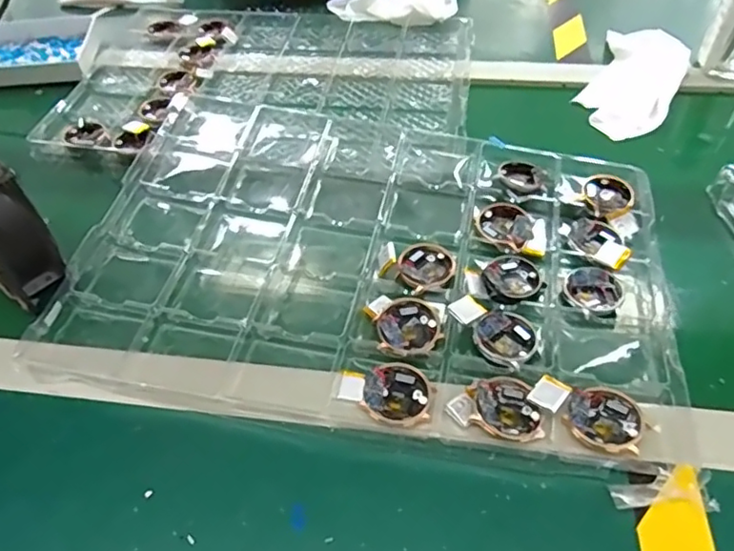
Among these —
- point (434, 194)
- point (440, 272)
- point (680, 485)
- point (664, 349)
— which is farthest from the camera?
point (434, 194)

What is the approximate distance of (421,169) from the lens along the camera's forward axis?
0.546m

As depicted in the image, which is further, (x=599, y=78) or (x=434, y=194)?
(x=599, y=78)

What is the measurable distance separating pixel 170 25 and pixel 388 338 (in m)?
0.576

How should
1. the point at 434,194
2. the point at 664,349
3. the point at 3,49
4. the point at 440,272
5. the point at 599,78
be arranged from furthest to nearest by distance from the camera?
the point at 3,49 > the point at 599,78 > the point at 434,194 > the point at 440,272 > the point at 664,349

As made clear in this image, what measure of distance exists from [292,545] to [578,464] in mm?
174

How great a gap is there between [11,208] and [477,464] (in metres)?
0.363

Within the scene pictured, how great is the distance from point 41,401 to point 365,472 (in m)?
0.229

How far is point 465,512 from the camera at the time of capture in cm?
34.0

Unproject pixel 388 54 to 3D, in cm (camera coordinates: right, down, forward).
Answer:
(2.5, -25.8, 68.9)

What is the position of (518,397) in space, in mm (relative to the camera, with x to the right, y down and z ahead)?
(98, 79, 383)

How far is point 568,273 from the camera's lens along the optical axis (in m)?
0.456

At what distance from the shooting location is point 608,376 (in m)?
0.386

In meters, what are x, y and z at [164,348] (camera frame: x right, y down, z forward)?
(-0.148, 0.053, 0.430)

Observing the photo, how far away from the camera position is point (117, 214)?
0.491m

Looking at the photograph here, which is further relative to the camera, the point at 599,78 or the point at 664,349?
the point at 599,78

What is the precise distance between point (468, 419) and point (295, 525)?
12.3 centimetres

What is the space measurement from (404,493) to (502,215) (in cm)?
25.1

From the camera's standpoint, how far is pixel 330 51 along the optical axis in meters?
0.714

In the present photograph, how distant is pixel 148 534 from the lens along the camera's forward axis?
0.339 metres

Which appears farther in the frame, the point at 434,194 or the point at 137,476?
the point at 434,194

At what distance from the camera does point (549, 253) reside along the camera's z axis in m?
0.472

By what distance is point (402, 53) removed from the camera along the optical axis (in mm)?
692
